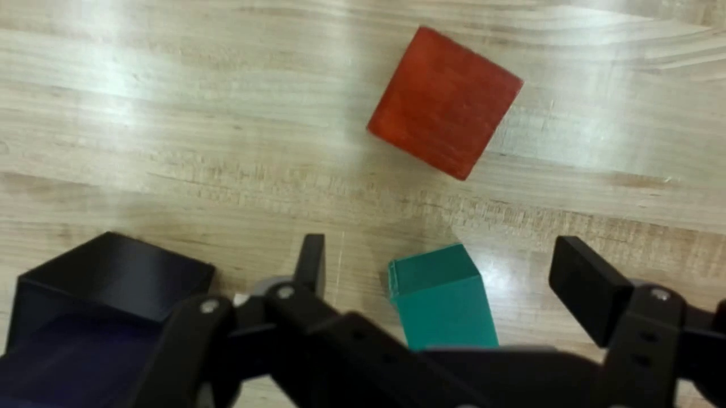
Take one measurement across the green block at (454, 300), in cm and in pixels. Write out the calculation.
Actual size ≈ 4.2 cm
Opposite edges: (399, 315), (485, 292)
Size in pixels = √((485 - 399)² + (315 - 292)²) = 89 px
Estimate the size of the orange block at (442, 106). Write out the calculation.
Actual size ≈ 4.9 cm
Opposite edges: (416, 156), (473, 51)
Size in pixels = √((473 - 416)² + (156 - 51)²) = 119 px
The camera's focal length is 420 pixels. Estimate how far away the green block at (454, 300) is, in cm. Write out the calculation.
Distance from the camera = focal length × actual size / size in pixels = 420 × 4.2 / 89 = 19.8 cm
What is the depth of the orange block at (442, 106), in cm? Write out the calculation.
Distance from the camera = focal length × actual size / size in pixels = 420 × 4.9 / 119 = 17.3 cm
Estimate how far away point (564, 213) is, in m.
0.240
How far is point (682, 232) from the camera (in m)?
0.240
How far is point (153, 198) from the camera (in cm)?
24.6
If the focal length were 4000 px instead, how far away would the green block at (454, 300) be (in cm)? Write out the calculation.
Distance from the camera = focal length × actual size / size in pixels = 4000 × 4.2 / 89 = 188.8 cm
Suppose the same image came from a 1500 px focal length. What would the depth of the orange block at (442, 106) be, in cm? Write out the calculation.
Distance from the camera = focal length × actual size / size in pixels = 1500 × 4.9 / 119 = 61.8 cm
